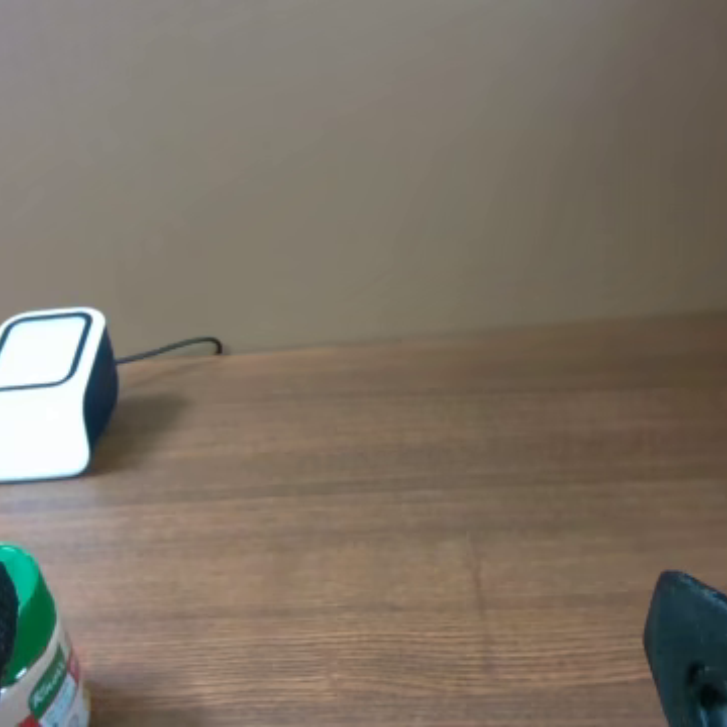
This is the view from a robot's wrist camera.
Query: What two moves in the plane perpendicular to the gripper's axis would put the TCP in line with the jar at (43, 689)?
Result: left 11.1 centimeters and down 14.6 centimeters
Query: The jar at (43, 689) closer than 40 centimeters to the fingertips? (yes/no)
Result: yes
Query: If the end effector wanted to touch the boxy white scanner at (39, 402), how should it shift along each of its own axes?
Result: left 20.6 centimeters, down 14.4 centimeters and forward 32.9 centimeters
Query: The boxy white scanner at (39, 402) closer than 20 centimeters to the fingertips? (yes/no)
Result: no
